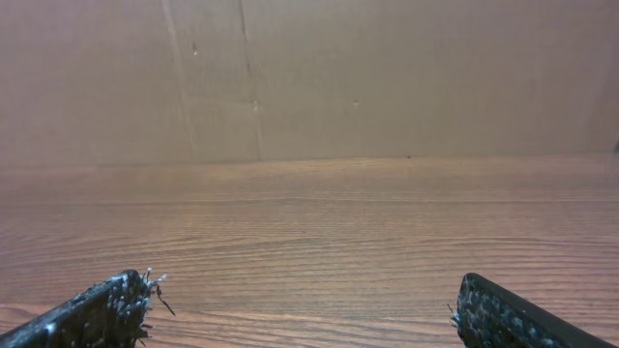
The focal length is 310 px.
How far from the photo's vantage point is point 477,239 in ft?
1.245

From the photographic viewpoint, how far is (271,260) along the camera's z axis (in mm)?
377

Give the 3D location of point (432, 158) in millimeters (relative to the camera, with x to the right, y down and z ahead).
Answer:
(241, -27, 599)

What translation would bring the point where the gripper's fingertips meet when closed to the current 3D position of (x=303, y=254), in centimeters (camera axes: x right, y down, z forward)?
(-0.4, 6.5, 28.6)

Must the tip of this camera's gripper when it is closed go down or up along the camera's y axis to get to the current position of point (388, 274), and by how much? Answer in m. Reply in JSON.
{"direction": "down", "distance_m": 0.076}

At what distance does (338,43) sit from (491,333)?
0.539 meters

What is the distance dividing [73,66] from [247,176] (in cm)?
41.3

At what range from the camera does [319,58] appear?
1.840 feet

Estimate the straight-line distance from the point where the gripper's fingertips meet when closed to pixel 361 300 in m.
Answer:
0.243

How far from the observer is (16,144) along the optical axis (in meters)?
0.704

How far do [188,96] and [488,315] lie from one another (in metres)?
0.634

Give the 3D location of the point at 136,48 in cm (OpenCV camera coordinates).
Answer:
(-32.1, -23.3, 58.8)

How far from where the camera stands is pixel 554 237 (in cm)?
37.2

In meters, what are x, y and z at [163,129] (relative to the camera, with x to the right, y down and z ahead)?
(-0.297, -0.090, 0.650)

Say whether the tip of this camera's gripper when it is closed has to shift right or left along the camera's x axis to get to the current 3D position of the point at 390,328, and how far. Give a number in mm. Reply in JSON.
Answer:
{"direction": "right", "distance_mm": 76}

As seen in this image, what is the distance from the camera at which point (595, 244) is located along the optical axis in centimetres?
35.7

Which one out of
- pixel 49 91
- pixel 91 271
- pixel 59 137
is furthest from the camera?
pixel 59 137

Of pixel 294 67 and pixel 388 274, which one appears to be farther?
pixel 294 67

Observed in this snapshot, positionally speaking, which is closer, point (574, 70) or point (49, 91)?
point (574, 70)

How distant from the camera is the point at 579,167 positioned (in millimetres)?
522

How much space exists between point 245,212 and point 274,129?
0.685 ft

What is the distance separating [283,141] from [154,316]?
1.296 ft

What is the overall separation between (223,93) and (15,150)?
52.5 cm

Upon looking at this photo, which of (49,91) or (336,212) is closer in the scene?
(336,212)

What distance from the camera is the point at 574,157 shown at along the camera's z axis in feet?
1.827

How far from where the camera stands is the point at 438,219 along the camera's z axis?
1.385ft

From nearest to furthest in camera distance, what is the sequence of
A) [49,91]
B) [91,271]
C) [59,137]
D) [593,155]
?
[91,271]
[593,155]
[49,91]
[59,137]
